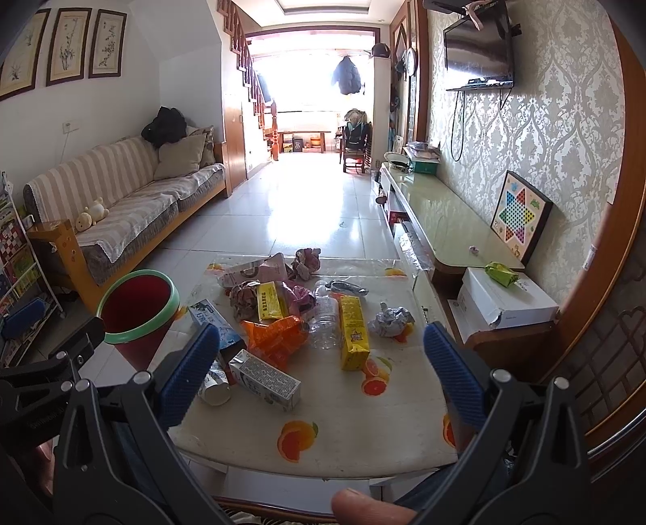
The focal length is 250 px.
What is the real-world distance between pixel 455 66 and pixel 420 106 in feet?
2.459

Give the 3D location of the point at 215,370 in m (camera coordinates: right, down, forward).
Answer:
(-0.165, 0.183, 0.331)

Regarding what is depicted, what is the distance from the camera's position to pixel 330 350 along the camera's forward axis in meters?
0.423

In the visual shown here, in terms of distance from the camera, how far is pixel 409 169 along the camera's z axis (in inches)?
71.10

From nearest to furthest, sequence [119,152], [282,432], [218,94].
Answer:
1. [282,432]
2. [119,152]
3. [218,94]

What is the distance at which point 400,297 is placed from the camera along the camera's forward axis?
540 millimetres

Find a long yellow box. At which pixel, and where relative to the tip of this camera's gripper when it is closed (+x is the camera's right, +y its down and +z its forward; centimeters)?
[353,331], offset (5.2, 9.2, 26.2)

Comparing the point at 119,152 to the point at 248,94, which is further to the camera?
the point at 248,94

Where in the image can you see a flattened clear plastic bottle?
(327,319)

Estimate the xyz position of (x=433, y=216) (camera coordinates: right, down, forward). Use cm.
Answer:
(51.2, -16.6, 104.7)

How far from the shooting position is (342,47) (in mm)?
3004

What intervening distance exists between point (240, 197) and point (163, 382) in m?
2.546

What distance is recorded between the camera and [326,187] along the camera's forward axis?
8.759 ft

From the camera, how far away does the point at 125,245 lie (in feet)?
3.310

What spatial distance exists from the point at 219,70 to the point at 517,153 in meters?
2.513

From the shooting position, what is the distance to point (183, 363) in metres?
0.075

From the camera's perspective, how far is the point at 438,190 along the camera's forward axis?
4.560ft

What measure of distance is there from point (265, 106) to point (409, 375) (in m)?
4.064
